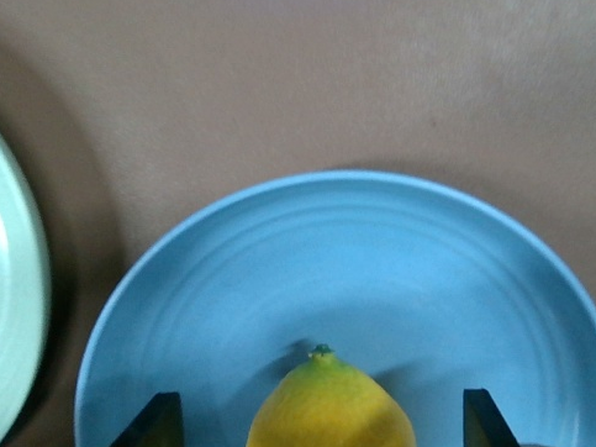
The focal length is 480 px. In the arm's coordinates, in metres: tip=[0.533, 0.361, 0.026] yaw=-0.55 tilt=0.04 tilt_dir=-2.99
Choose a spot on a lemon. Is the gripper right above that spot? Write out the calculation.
Lemon: pixel (327, 442)
Where the gripper would land: (324, 396)
Error right in the image ≈ 0.002 m
Error up in the image ≈ -0.002 m
Image right, in the arm's axes = (cos(yaw), sin(yaw)) = (cos(-0.55), sin(-0.55)) = (0.853, -0.523)
Image up, in the arm's axes = (-sin(yaw), cos(yaw)) = (0.523, 0.853)
Move = error right × image right + error up × image up = 0.002 × (0.853, -0.523) + (-0.002) × (0.523, 0.853) = (0.001, -0.003) m
Goal = tip + move = (0.533, 0.361) + (0.001, -0.003) = (0.534, 0.358) m
Length of the move = √(0.001² + (-0.003)²) = 0.003 m
Lined up (within 0.02 m)? 0.003 < 0.02, so yes
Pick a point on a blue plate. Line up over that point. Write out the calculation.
Blue plate: pixel (353, 258)
Where the gripper would land: (324, 396)
Error right in the image ≈ 0.010 m
Error up in the image ≈ 0.045 m
Image right, in the arm's axes = (cos(yaw), sin(yaw)) = (cos(-0.55), sin(-0.55)) = (0.853, -0.523)
Image up, in the arm's axes = (-sin(yaw), cos(yaw)) = (0.523, 0.853)
Move = error right × image right + error up × image up = 0.010 × (0.853, -0.523) + 0.045 × (0.523, 0.853) = (0.032, 0.033) m
Goal = tip + move = (0.533, 0.361) + (0.032, 0.033) = (0.565, 0.394) m
Length of the move = √(0.032² + 0.033²) = 0.046 m
Already lined up (within 0.02 m)? 0.046 ≥ 0.02, so no
